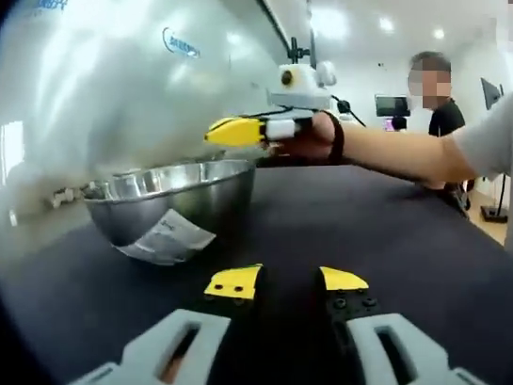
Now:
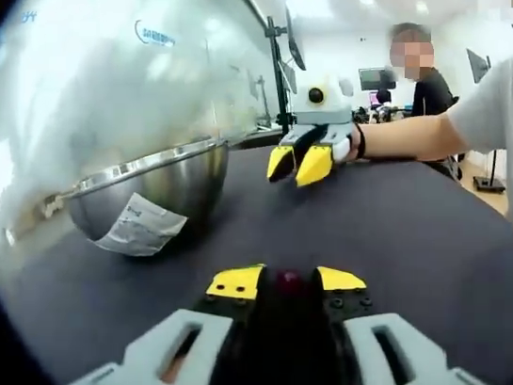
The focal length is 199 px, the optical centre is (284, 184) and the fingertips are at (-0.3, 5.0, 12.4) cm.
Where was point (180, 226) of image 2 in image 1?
[208, 242]
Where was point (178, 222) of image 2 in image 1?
[207, 238]
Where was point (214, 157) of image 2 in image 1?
[243, 181]
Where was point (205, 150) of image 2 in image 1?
[235, 175]
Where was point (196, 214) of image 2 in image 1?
[222, 231]
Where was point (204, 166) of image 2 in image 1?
[234, 189]
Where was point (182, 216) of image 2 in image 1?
[210, 232]
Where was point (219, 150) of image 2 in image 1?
[248, 174]
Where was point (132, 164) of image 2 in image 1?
[154, 172]
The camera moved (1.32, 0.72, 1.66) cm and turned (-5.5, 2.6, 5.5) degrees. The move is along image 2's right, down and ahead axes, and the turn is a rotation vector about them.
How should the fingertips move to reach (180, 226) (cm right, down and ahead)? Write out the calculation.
Same point in image 1: (208, 242)
Lens distortion: too large to triangulate
Estimated depth ≈ 13.7 cm
Right of the camera ≈ -8.1 cm
Down from the camera ≈ 3.3 cm
Offset = (right, down, depth) - fingertips = (-8.1, 3.3, 13.7) - (-0.3, 5.0, 12.4) = (-7.8, -1.7, 1.3) cm
Is that point where the fingertips would close? no
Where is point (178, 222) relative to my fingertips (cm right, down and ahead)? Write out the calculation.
Same point in image 1: (207, 238)
Lens distortion: too large to triangulate
Estimated depth ≈ 13.5 cm
Right of the camera ≈ -8.1 cm
Down from the camera ≈ 2.9 cm
Offset = (right, down, depth) - fingertips = (-8.1, 2.9, 13.5) - (-0.3, 5.0, 12.4) = (-7.8, -2.1, 1.1) cm
Is that point where the fingertips would close? no
